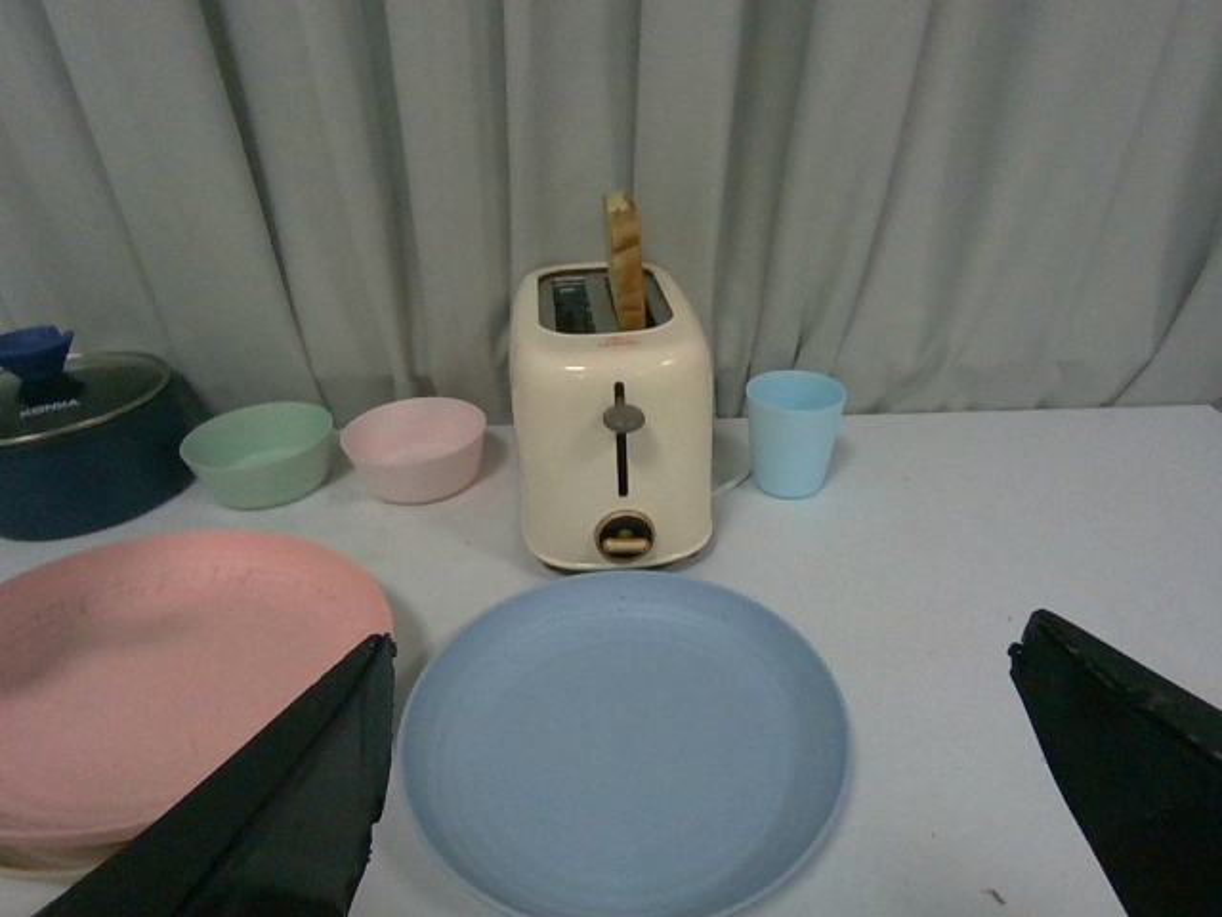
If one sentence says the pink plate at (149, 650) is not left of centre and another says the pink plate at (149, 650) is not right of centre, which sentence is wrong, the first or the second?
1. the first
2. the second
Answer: 1
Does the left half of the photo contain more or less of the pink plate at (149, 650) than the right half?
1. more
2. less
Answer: 1
